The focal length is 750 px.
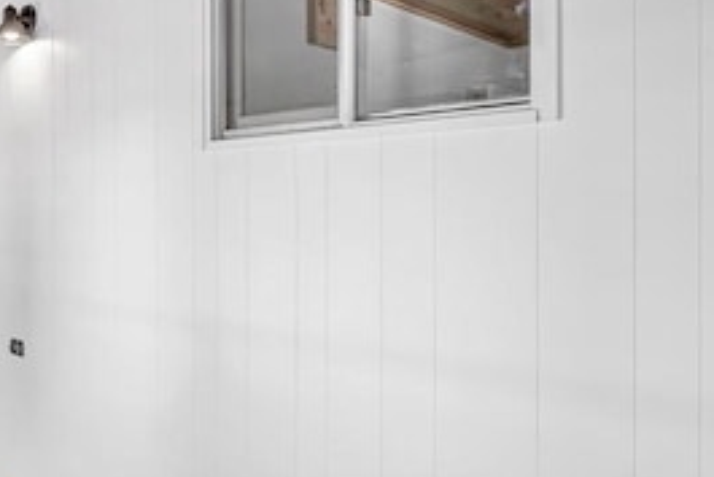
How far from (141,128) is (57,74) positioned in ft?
2.11

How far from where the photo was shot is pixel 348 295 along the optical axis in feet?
7.04

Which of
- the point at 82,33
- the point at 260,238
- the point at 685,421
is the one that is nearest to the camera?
the point at 685,421

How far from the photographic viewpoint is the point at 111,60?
2719 mm

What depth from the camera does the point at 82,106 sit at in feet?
9.35

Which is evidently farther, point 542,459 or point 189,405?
point 189,405

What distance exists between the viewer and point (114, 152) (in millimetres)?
2729

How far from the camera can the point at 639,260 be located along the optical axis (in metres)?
1.71

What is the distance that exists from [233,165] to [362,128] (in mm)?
514

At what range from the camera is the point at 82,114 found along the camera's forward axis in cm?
285

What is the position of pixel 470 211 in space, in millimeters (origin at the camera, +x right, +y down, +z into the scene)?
(250, -69, 1910)

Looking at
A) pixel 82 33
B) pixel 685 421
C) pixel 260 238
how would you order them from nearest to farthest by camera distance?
pixel 685 421, pixel 260 238, pixel 82 33

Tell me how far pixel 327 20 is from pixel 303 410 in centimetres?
117

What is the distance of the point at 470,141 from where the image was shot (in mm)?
1898

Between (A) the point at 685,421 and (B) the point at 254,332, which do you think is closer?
(A) the point at 685,421

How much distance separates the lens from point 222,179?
241 centimetres

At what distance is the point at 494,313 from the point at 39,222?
6.87ft

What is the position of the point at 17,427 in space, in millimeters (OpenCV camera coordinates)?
(-1595, 890, 3276)

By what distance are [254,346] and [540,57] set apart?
119 cm

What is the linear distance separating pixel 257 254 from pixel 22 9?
1733 millimetres

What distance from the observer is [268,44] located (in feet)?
7.93

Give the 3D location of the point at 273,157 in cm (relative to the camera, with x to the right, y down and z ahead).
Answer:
(-27, -25, 229)

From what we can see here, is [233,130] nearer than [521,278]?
No
